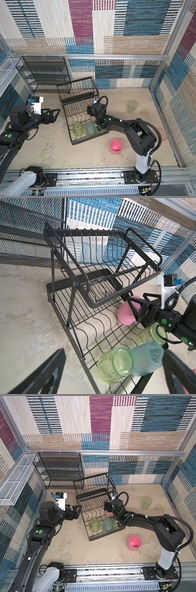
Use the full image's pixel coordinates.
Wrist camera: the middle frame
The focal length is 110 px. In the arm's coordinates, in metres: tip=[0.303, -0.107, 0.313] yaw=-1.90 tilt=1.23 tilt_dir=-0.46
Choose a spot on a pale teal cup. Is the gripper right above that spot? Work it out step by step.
Pale teal cup: pixel (145, 357)
Spot straight below the gripper: (74, 386)
Offset right in the picture ≈ 0.159 m
Offset up in the picture ≈ 0.050 m
Picture right, in the arm's axes = (cos(yaw), sin(yaw)) = (cos(-1.90), sin(-1.90)) = (-0.323, -0.946)
Picture up, in the arm's axes = (-sin(yaw), cos(yaw)) = (0.946, -0.323)
Move = offset right * picture right + offset up * picture up = 0.159 * (-0.323, -0.946) + 0.050 * (0.946, -0.323) = (-0.004, -0.167) m
New position = tip + move = (0.303, -0.107) + (-0.004, -0.167) = (0.299, -0.274) m
Length of the move = sqrt((-0.004)^2 + (-0.167)^2) = 0.167 m
Lined up (within 0.02 m)? 0.167 >= 0.02, so no
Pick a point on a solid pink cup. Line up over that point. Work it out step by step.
Solid pink cup: pixel (125, 314)
Spot straight below the gripper: (74, 386)
Offset right in the picture ≈ 0.133 m
Offset up in the picture ≈ 0.195 m
Picture right, in the arm's axes = (cos(yaw), sin(yaw)) = (cos(-1.90), sin(-1.90)) = (-0.323, -0.946)
Picture up, in the arm's axes = (-sin(yaw), cos(yaw)) = (0.946, -0.323)
Move = offset right * picture right + offset up * picture up = 0.133 * (-0.323, -0.946) + 0.195 * (0.946, -0.323) = (0.142, -0.189) m
New position = tip + move = (0.303, -0.107) + (0.142, -0.189) = (0.445, -0.296) m
Length of the move = sqrt(0.142^2 + (-0.189)^2) = 0.236 m
Already lined up (within 0.02 m)? 0.236 >= 0.02, so no
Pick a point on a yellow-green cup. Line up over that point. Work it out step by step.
Yellow-green cup: pixel (114, 365)
Spot straight below the gripper: (74, 386)
Offset right in the picture ≈ 0.076 m
Offset up in the picture ≈ 0.031 m
Picture right, in the arm's axes = (cos(yaw), sin(yaw)) = (cos(-1.90), sin(-1.90)) = (-0.323, -0.946)
Picture up, in the arm's axes = (-sin(yaw), cos(yaw)) = (0.946, -0.323)
Move = offset right * picture right + offset up * picture up = 0.076 * (-0.323, -0.946) + 0.031 * (0.946, -0.323) = (0.005, -0.082) m
New position = tip + move = (0.303, -0.107) + (0.005, -0.082) = (0.308, -0.189) m
Length of the move = sqrt(0.005^2 + (-0.082)^2) = 0.082 m
Already lined up (within 0.02 m)? 0.082 >= 0.02, so no
